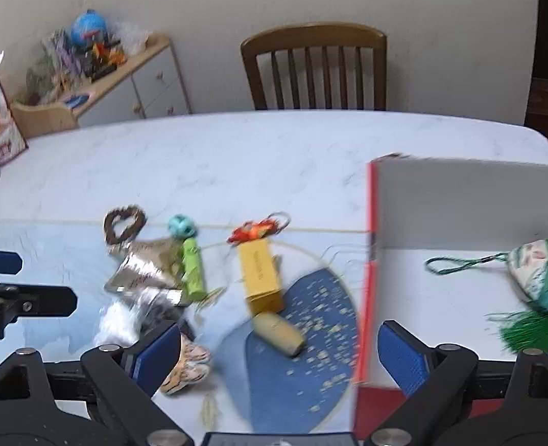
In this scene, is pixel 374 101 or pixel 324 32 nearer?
pixel 324 32

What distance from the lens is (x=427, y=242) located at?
0.371 meters

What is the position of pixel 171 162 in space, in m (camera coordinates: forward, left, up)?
(0.602, 0.166, 0.099)

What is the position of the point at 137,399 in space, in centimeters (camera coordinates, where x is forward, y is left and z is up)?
(6.7, 2.7, -3.5)

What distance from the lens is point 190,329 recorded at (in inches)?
13.64

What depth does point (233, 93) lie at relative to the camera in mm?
1373

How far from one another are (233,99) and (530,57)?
1.111 metres

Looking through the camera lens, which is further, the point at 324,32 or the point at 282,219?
the point at 324,32

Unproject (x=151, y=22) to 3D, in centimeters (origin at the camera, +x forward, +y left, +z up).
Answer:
(121.4, 45.0, 73.7)

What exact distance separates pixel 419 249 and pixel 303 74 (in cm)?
96.3

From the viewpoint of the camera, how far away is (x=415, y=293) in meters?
0.341

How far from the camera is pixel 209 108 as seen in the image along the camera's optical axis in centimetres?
143.6

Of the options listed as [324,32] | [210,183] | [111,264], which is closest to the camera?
[111,264]

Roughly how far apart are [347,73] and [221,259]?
3.122 ft

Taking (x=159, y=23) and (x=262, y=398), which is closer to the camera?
(x=262, y=398)

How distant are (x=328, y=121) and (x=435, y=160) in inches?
12.89

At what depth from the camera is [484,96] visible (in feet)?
3.826

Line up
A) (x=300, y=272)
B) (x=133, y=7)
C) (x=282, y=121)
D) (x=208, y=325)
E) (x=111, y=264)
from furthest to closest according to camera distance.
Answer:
(x=133, y=7) → (x=282, y=121) → (x=111, y=264) → (x=300, y=272) → (x=208, y=325)

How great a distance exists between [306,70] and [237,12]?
1.034 feet

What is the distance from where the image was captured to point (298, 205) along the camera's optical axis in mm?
467

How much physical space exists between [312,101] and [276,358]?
3.480ft

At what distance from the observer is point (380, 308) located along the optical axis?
33.7cm

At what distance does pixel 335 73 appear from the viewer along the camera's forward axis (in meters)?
1.169
